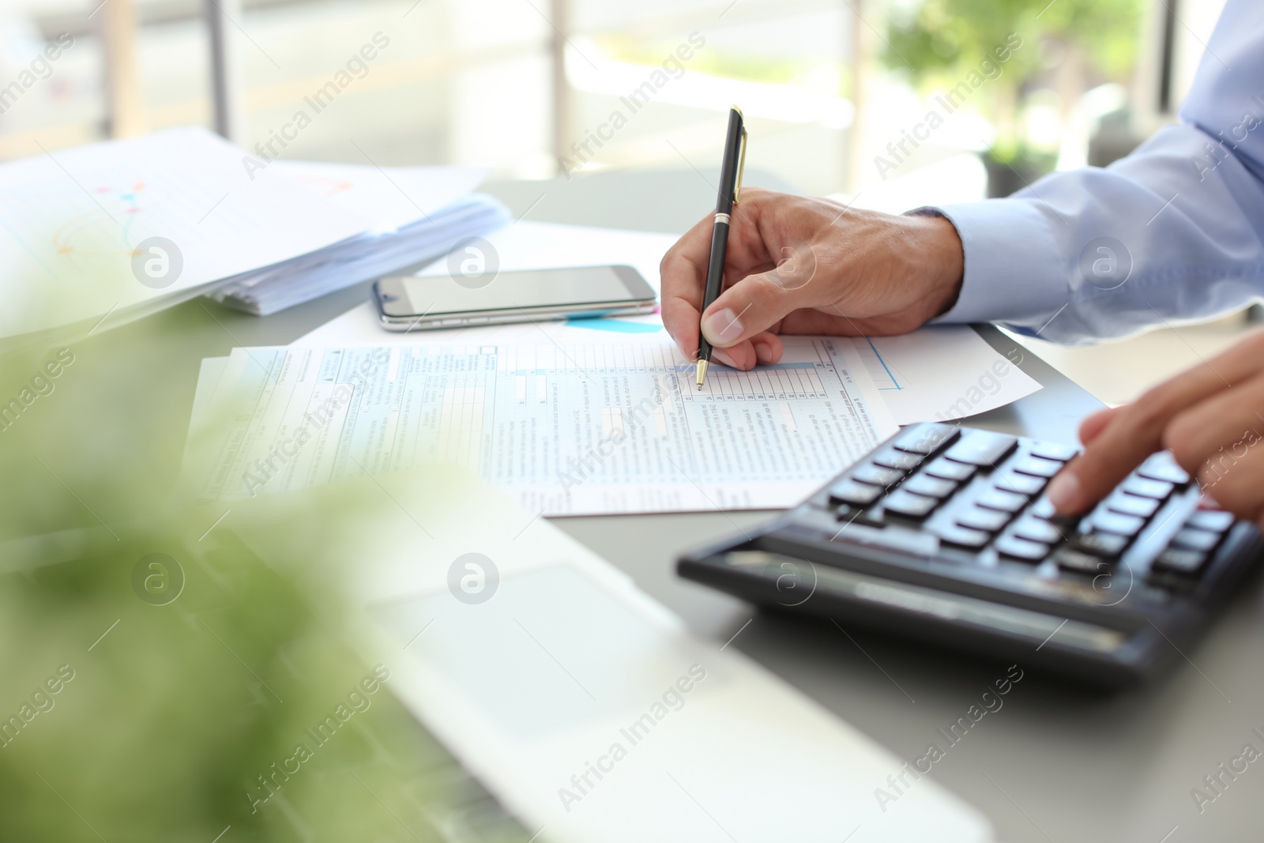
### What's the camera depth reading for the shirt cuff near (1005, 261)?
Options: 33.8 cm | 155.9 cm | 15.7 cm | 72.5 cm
72.5 cm

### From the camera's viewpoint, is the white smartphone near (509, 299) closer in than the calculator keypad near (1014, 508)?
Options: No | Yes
No

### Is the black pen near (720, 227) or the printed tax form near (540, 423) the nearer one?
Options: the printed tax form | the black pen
the printed tax form

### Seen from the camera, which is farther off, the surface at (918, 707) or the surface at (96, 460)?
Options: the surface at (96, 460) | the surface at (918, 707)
the surface at (918, 707)

